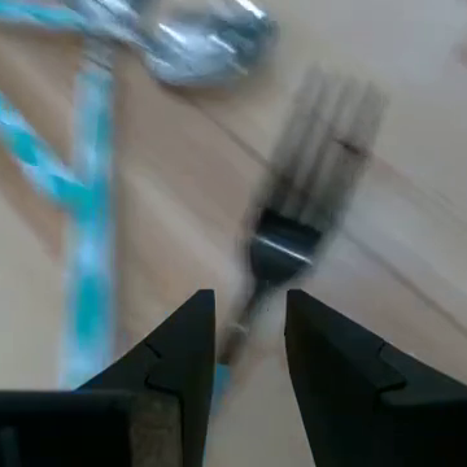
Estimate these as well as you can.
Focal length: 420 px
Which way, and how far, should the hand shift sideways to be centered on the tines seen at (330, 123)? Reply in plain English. The lateral move that lines the hand up with the tines seen at (330, 123) is 0.031 m right.
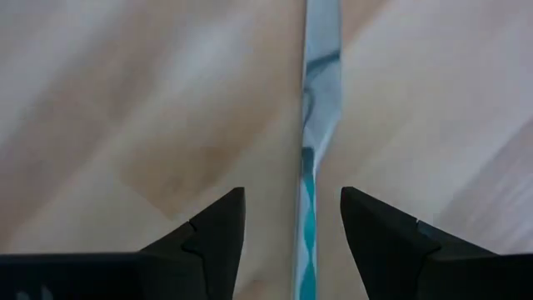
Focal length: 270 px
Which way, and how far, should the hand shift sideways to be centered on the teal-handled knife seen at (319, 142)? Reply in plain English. The lateral move that lines the hand up with the teal-handled knife seen at (319, 142) is 0.013 m right.
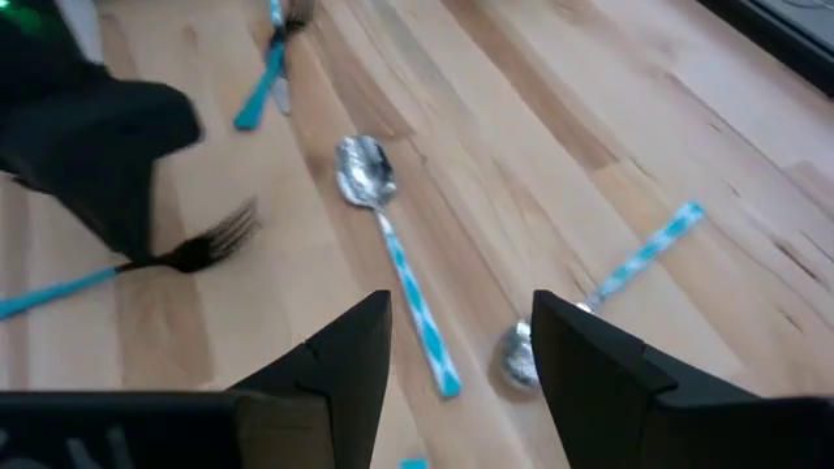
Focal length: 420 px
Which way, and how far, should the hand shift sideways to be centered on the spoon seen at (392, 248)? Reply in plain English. The lateral move that lines the hand up with the spoon seen at (392, 248) is 0.030 m left.
